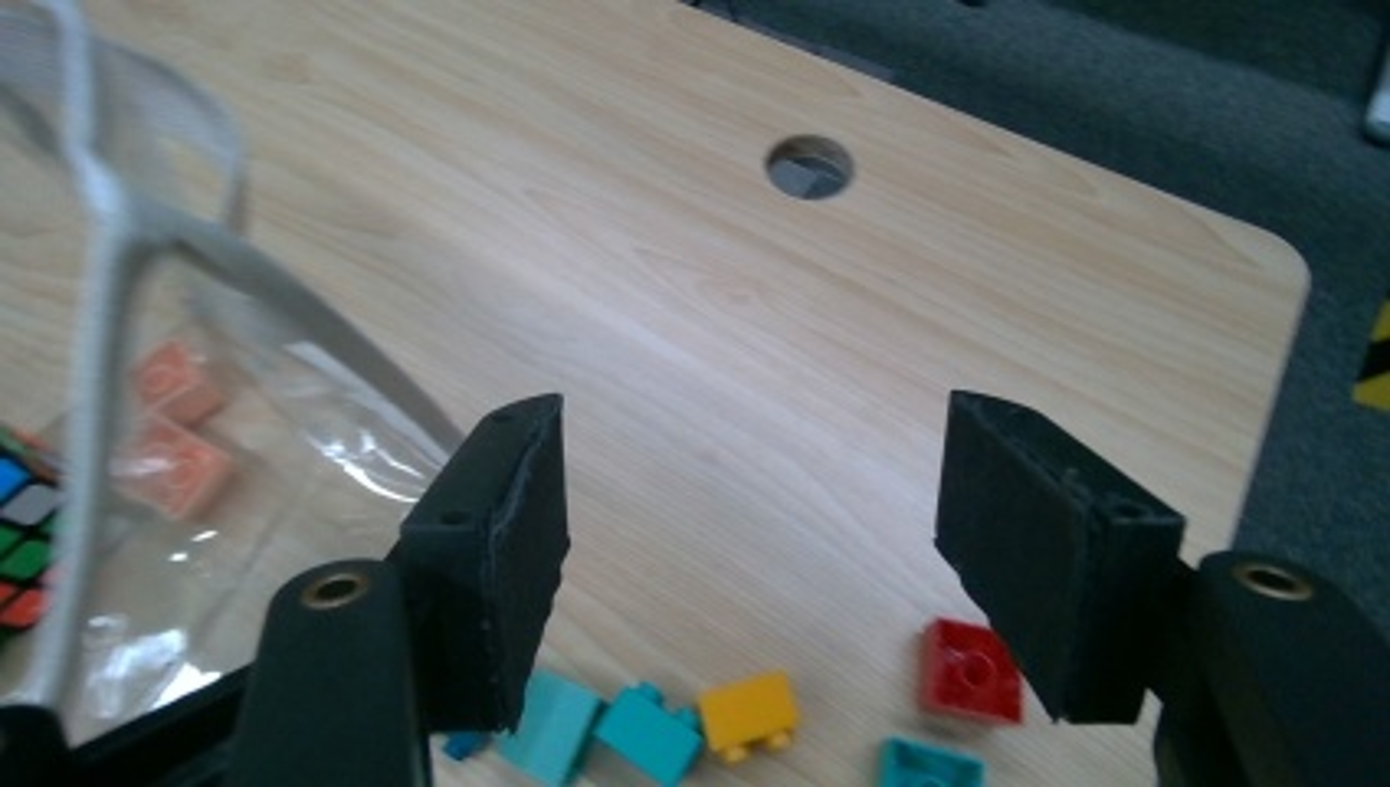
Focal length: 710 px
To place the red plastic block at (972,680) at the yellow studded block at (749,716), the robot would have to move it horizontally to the left in the image.
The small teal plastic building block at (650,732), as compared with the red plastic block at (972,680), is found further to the left in the image.
